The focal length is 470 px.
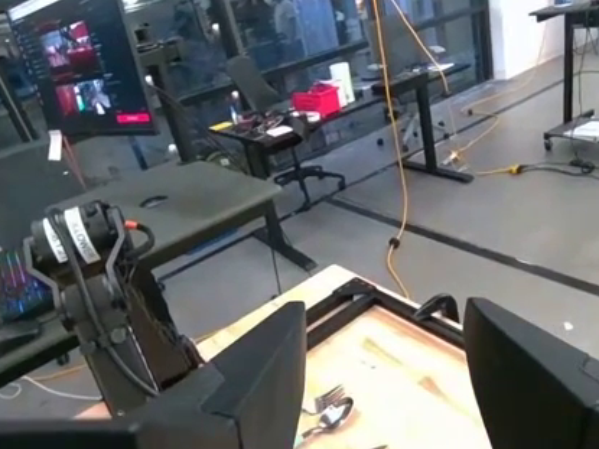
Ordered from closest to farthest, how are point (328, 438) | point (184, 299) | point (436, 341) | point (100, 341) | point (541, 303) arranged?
point (100, 341)
point (328, 438)
point (436, 341)
point (541, 303)
point (184, 299)

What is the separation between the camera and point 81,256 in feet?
1.425

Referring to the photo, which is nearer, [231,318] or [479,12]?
[231,318]

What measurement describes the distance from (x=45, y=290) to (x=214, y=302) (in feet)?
5.186

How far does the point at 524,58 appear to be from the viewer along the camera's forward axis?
5013mm

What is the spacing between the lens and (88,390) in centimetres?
218.6

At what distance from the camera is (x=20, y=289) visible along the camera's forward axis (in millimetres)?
1079

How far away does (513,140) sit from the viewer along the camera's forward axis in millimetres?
3625

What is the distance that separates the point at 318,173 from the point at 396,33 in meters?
1.150

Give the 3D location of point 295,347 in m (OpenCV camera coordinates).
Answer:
(-0.001, 0.023, 0.087)

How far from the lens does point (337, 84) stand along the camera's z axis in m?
2.589

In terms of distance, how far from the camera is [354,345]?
0.763 m

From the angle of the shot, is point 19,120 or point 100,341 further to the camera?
point 19,120

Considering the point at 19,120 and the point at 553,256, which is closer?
the point at 553,256

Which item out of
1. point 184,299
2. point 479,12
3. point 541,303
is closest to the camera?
point 541,303

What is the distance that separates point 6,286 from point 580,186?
2.909m

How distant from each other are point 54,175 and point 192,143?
4.747ft

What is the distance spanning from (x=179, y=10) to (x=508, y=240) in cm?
280.4

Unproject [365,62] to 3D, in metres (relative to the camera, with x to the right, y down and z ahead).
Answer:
(0.635, -1.522, 4.409)

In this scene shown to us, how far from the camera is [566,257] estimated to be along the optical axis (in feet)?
7.086

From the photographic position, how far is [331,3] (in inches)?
161.37

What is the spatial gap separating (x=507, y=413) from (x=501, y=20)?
5622 millimetres

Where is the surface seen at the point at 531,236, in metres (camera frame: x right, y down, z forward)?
(1.242, 0.062, 2.397)
